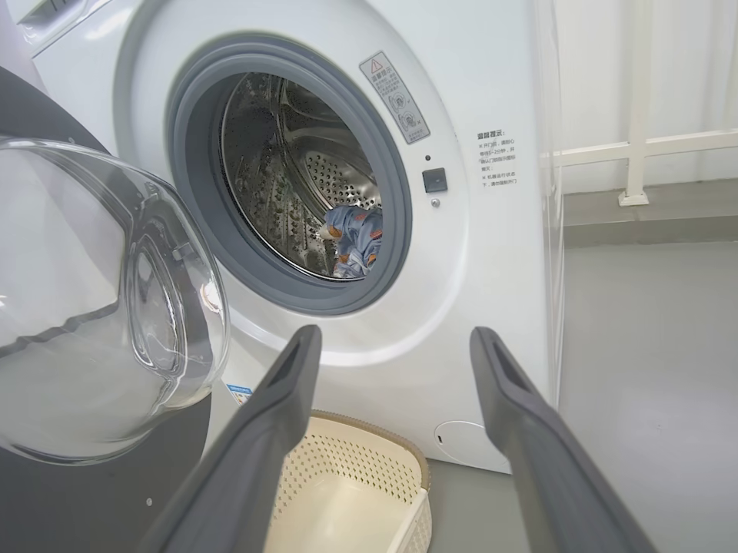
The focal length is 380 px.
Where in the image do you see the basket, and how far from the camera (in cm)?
[386,453], 52.3 cm

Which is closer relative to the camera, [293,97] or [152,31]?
[152,31]

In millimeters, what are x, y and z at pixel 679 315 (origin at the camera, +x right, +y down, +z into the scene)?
(638, 80, 732)

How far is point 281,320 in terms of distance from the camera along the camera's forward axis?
1.876 ft

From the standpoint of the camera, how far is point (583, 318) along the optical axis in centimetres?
80.0

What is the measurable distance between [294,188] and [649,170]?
0.975 meters

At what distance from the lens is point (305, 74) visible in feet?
1.146

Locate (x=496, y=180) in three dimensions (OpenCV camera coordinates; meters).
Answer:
(0.110, -0.083, 0.320)

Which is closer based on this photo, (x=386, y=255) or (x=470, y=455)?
(x=386, y=255)

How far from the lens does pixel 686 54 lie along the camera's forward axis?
31.94 inches

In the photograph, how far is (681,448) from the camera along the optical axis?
507mm

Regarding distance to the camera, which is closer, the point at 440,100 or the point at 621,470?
the point at 440,100

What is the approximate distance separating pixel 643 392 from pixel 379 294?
0.502 meters

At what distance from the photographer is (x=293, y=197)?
75.2 centimetres

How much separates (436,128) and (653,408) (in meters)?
0.580

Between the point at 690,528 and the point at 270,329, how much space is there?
612 millimetres

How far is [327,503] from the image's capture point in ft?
1.971

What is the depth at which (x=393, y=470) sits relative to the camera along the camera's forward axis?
529 mm
